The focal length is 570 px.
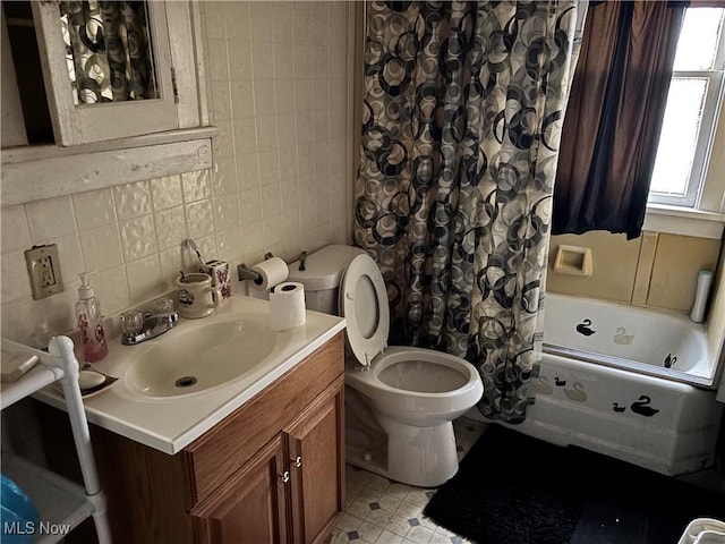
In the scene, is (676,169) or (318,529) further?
(676,169)

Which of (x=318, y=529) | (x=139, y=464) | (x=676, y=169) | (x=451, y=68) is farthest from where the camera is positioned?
(x=676, y=169)

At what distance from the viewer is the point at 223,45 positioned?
168cm

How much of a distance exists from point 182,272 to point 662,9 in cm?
221

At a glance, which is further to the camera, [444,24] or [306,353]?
[444,24]

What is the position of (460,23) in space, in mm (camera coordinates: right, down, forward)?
(362, -919, 2104)

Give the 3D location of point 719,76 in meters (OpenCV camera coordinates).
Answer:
(1.55, -0.85, 2.47)

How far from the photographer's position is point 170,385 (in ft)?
4.88

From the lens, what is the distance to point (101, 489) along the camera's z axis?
1239 mm

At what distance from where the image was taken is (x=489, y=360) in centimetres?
239

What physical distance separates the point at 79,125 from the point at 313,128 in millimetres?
1032

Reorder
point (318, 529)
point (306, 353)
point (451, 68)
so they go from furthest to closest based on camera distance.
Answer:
1. point (451, 68)
2. point (318, 529)
3. point (306, 353)

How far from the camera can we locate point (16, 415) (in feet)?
4.40

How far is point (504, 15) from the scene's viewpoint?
79.0 inches

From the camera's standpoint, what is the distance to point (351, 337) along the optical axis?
2092 mm

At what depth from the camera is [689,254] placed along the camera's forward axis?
2.66m

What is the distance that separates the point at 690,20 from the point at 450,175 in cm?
131

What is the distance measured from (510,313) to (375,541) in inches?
39.6

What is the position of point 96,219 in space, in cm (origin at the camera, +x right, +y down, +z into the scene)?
(-66, -13, 142)

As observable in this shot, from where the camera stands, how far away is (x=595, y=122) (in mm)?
2627

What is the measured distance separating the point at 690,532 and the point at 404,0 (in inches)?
80.1

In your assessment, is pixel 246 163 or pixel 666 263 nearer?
pixel 246 163

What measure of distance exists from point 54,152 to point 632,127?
2.35m
